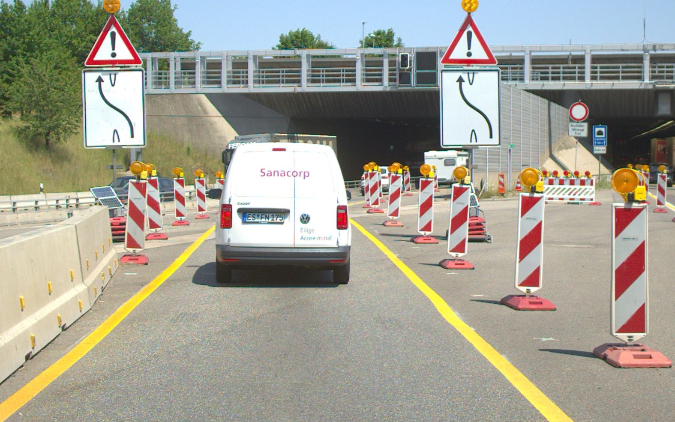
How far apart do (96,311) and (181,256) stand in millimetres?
9238

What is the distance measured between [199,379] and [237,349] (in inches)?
75.4

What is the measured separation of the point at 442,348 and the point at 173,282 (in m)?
6.78

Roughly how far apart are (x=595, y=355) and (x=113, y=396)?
14.3ft

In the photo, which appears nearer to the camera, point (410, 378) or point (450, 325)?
point (410, 378)

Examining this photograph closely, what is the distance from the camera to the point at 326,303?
16.7 m

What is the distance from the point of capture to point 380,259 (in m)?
23.9

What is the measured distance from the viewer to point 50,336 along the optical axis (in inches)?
473

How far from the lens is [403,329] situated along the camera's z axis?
14.2 m

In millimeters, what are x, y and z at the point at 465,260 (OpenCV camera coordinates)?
(2138, 816, 24509)

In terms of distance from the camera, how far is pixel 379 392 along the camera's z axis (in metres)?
10.2

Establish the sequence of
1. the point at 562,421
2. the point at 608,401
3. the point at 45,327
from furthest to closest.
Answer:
the point at 45,327 > the point at 608,401 > the point at 562,421

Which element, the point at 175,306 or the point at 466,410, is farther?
the point at 175,306

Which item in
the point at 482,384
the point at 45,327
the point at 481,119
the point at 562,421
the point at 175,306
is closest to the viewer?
the point at 562,421

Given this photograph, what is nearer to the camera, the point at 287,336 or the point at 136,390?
the point at 136,390

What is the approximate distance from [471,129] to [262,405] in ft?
68.4

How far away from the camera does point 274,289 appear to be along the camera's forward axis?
18.4 metres

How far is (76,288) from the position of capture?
1397 centimetres

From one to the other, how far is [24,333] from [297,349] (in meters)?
2.49

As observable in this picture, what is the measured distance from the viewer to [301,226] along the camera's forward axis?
58.9 feet

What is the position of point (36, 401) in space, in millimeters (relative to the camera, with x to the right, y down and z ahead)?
(-1977, 1243, 9661)

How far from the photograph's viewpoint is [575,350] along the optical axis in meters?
12.6

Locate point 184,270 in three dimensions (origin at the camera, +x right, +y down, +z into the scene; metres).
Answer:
(-2.21, 0.85, 21.27)
